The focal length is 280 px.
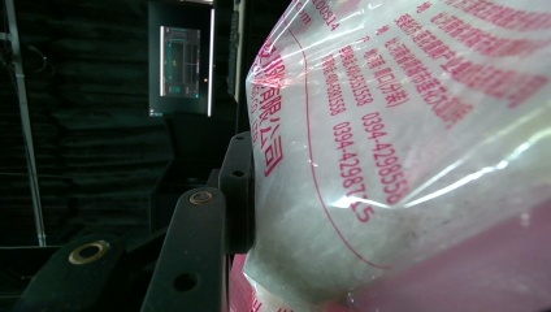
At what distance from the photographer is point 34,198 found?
196.8 cm

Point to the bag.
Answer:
[402,150]

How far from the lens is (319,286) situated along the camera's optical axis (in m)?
0.077

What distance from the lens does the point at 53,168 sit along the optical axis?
192.6 cm

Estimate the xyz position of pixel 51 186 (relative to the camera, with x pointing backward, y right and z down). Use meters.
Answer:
(-1.959, -1.569, 0.211)

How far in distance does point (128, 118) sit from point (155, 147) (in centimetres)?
25.4

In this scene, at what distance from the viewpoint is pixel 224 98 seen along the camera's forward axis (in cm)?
182.7

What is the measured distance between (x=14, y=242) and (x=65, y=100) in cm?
117.0

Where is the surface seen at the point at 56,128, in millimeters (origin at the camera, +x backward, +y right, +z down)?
(-1854, -1450, -188)

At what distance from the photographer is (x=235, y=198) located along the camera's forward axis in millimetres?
85

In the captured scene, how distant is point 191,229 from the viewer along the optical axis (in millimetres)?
65

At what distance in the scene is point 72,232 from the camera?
2.066 m

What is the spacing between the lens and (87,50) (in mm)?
1741

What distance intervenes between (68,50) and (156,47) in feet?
2.209

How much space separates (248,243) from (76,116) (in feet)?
7.253

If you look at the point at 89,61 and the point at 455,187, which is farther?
the point at 89,61

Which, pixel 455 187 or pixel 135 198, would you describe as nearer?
pixel 455 187

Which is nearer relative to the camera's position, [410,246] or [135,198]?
[410,246]
